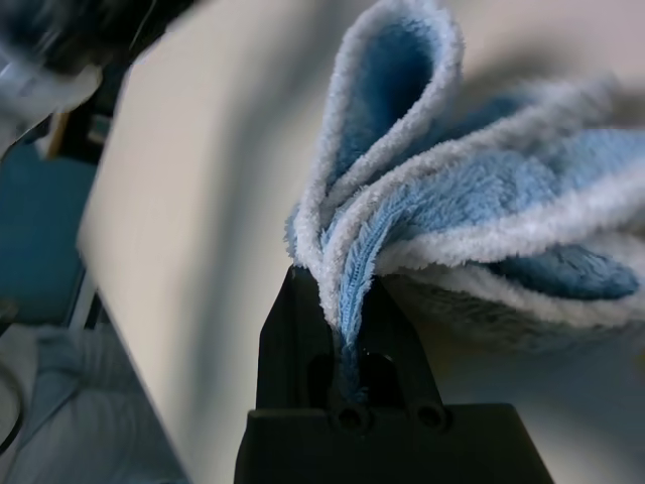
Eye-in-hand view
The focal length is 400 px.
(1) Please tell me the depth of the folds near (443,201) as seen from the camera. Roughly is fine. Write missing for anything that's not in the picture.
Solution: about 4 inches
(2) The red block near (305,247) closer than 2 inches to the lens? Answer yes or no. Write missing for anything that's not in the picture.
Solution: missing
